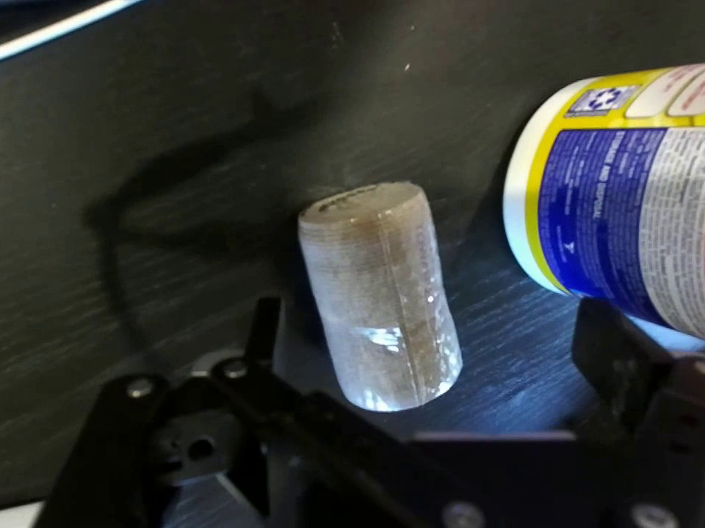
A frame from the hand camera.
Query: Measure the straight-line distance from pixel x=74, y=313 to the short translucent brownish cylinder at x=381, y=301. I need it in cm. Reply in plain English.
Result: The straight-line distance between pixel x=74, y=313 and the short translucent brownish cylinder at x=381, y=301 is 11.0 centimeters.
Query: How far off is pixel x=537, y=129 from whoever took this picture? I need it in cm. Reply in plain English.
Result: The distance from the camera to pixel x=537, y=129 is 24.7 centimeters.
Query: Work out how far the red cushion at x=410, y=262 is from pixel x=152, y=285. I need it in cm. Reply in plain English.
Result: The camera can't see the red cushion from here.
